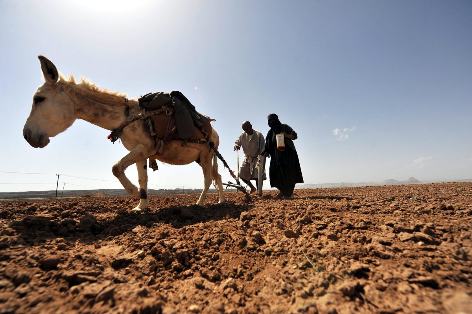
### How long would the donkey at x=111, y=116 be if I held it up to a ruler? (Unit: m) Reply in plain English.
Maybe 2.21 meters.

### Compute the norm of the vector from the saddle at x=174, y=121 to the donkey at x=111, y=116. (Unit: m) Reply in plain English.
roughly 0.66 meters

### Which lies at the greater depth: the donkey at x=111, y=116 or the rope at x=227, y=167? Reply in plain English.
The rope is the more distant one.

